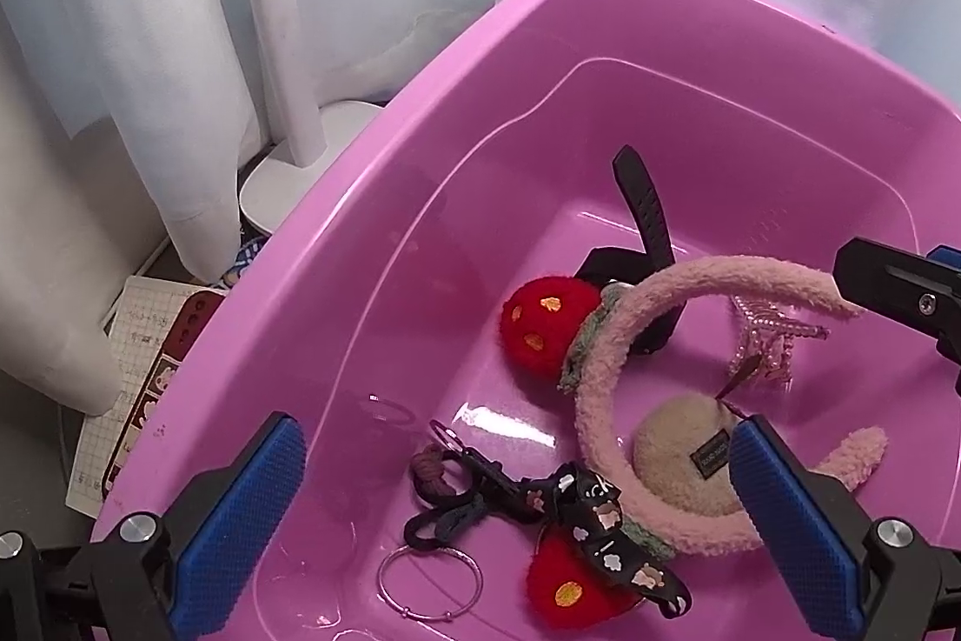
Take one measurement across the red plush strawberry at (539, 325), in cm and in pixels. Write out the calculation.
True size ≈ 5.9 cm
Edge pixels: (516, 369), (566, 275)
Apparent size = √((566 − 516)² + (369 − 275)²) = 106 px
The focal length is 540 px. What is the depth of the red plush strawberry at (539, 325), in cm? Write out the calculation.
Distance = focal length × true size / apparent size = 540 × 5.9 / 106 = 30.1 cm
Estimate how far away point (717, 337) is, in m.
0.333
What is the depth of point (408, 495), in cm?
26.4
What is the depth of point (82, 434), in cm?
25.5
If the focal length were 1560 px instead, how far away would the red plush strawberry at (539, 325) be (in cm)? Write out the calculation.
Distance = focal length × true size / apparent size = 1560 × 5.9 / 106 = 86.8 cm
